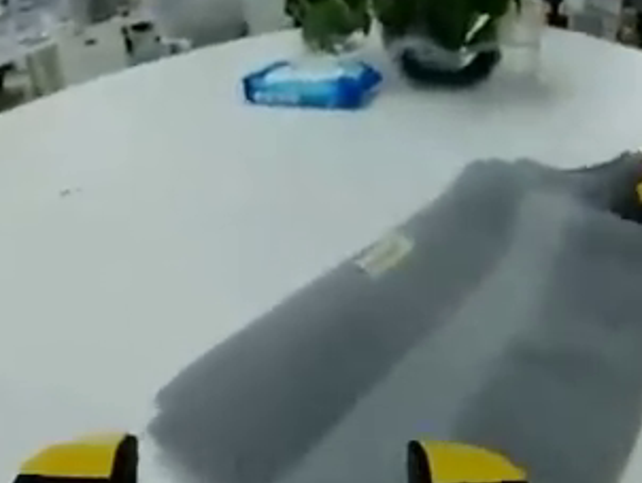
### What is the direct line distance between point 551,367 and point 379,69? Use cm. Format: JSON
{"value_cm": 60.9}

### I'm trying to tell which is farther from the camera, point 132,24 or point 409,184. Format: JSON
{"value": "point 132,24"}

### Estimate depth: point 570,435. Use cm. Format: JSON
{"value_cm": 17.1}

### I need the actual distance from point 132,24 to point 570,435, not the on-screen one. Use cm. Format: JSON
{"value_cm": 295.3}

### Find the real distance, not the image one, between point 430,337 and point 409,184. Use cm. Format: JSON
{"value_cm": 17.5}

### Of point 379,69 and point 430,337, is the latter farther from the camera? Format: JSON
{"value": false}

